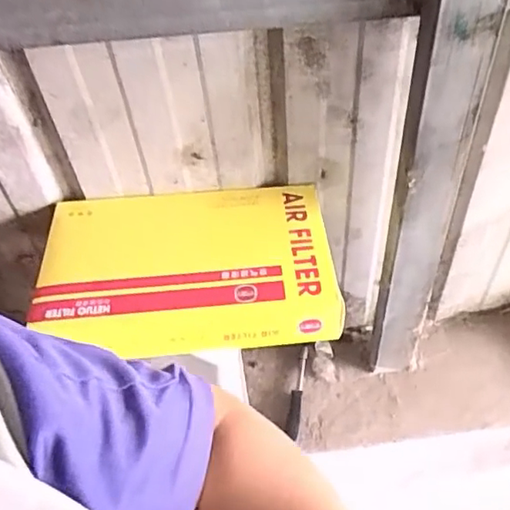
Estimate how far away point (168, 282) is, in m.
0.581
